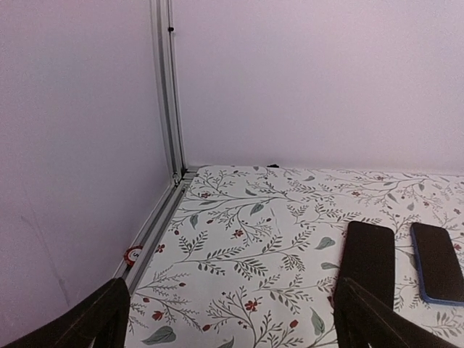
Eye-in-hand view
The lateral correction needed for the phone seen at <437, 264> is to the right.
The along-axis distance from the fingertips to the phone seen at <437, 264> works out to 8.9 cm.
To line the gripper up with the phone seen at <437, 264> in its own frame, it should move 26.5 cm to the right and 11.7 cm down.
